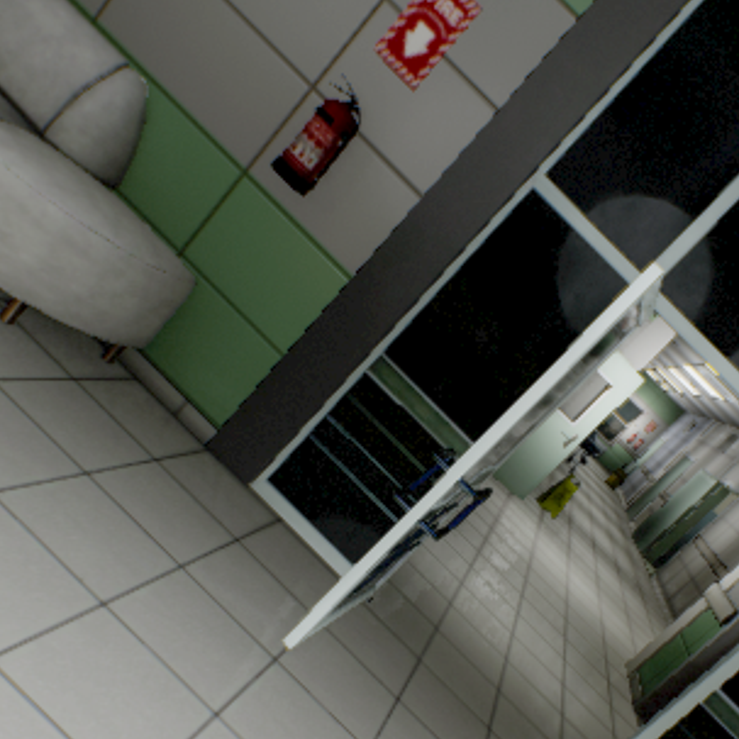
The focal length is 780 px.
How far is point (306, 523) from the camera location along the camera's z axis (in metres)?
3.95

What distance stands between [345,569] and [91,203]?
198 centimetres

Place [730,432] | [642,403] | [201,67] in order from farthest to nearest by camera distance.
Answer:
1. [642,403]
2. [730,432]
3. [201,67]

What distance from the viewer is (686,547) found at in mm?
12649

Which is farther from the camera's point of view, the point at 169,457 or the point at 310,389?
the point at 310,389

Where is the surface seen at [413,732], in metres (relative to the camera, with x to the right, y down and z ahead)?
(0.18, 1.55, 3.11)

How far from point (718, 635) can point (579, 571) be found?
10.0 ft

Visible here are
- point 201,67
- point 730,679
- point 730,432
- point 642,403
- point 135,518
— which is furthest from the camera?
point 642,403

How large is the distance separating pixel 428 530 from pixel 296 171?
5.89 feet

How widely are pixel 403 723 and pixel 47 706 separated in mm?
1615

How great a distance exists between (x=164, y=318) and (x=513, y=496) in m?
6.23

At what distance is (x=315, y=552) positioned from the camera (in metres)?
3.93

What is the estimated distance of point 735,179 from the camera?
11.4 ft

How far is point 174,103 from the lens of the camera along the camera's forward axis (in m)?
4.13

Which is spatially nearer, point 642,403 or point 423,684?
point 423,684

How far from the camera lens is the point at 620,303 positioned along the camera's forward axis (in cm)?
269

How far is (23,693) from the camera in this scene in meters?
1.98

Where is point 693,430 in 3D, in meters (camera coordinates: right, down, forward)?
(9.25, 1.76, 21.36)

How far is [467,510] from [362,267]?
4.42 ft

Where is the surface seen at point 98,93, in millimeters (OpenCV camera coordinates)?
(-1182, -1180, 3966)

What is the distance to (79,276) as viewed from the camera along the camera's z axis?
3.58m

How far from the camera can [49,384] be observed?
3.46 m

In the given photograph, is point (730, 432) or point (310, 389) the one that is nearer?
point (310, 389)
